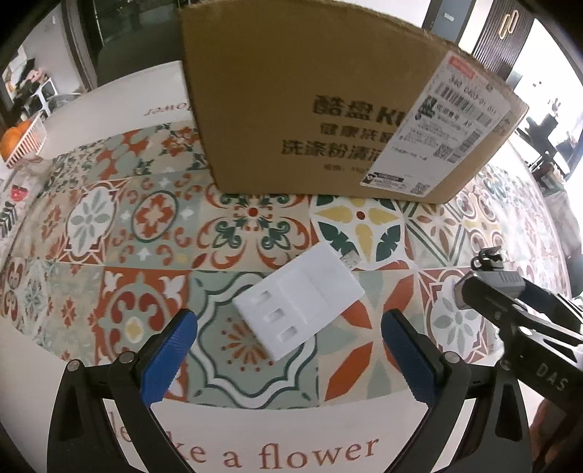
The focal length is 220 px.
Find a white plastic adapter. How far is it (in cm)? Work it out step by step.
Location: (300, 298)
Opposite edges: (278, 268), (321, 329)
Span in pixels = √((321 - 278)² + (329 - 268)²) = 75 px
Physical span ≈ 4.8 cm
Depth = focal length × physical span / span in pixels = 220 × 4.8 / 75 = 14.1 cm
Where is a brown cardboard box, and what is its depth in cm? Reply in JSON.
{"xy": [276, 72], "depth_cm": 8.3}
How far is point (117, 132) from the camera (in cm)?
22.3
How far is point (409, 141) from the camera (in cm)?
12.3
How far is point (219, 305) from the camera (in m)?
0.150
